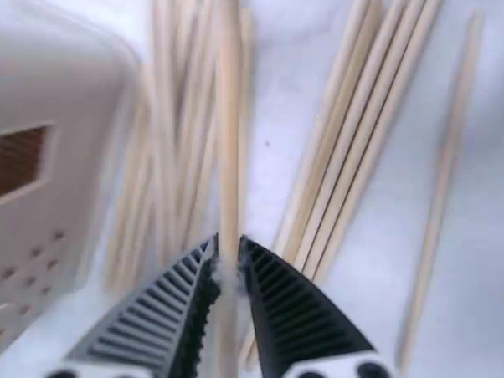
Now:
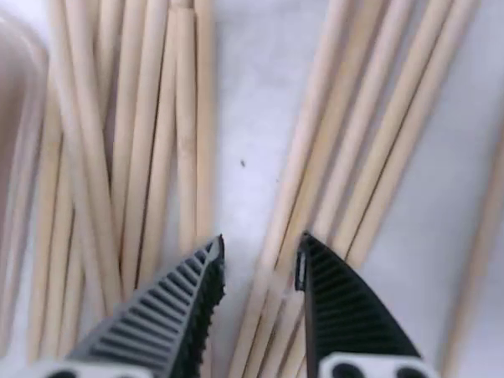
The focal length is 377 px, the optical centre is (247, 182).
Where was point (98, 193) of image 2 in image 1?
[167, 159]
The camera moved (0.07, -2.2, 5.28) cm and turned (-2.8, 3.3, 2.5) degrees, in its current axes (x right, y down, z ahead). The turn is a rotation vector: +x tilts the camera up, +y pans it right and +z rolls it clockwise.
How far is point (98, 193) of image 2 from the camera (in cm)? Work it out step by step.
In image 1: (167, 159)
Lens distortion: small
With the camera's turn undone = (167, 159) rotated by (2.8, -3.3, -2.5) degrees = (142, 144)
Disparity in y = 144 - 193 = -49 px
Pixels from centre = 144 - 182 = -38 px
Depth = (focal length * move down - pixels from centre * move ahead) / disparity = (377 * (-2.2) - (-38) * 5.28) / (-49) = (-829.4 - (-200.64)) / (-49) = -628.76 / (-49) = 12.8 cm
